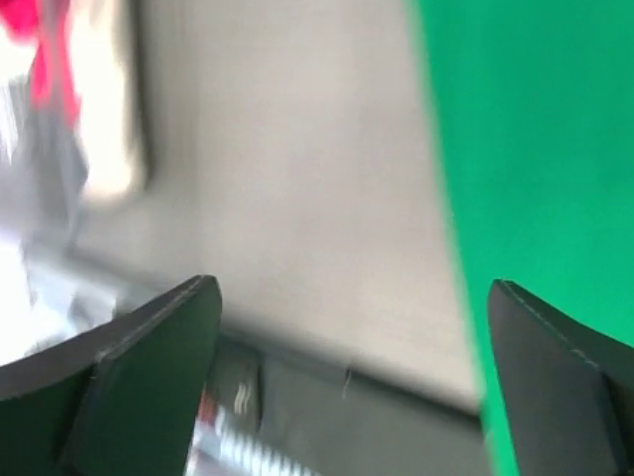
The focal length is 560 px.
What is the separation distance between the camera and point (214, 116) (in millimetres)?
421

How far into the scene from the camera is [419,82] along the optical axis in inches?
12.01

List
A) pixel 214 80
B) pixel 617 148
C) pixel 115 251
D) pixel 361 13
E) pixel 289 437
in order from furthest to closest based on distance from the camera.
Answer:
pixel 115 251 → pixel 289 437 → pixel 214 80 → pixel 361 13 → pixel 617 148

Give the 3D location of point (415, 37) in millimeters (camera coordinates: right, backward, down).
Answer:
(54, -301, -111)

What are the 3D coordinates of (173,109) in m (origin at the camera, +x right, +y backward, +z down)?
(-0.114, -0.450, -0.102)

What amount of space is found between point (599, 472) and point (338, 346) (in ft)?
1.052

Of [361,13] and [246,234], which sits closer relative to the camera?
[361,13]

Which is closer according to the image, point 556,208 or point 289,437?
point 556,208

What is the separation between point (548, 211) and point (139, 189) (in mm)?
348

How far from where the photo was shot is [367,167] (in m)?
0.342

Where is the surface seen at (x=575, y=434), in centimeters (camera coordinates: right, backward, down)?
(4.3, -8.9, 3.3)

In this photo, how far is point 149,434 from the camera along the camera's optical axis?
0.107 m

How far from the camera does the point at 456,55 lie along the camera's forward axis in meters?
0.282

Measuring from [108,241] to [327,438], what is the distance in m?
0.296

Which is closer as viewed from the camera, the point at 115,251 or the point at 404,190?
the point at 404,190

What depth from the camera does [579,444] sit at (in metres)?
0.087

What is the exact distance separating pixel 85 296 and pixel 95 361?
0.574 meters

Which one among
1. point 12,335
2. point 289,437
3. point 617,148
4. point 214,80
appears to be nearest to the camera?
point 617,148

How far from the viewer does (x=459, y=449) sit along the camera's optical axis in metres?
0.348

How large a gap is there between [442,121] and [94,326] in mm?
476

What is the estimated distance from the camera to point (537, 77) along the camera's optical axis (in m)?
0.259

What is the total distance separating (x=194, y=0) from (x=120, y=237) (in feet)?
0.800

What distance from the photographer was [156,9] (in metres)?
0.433
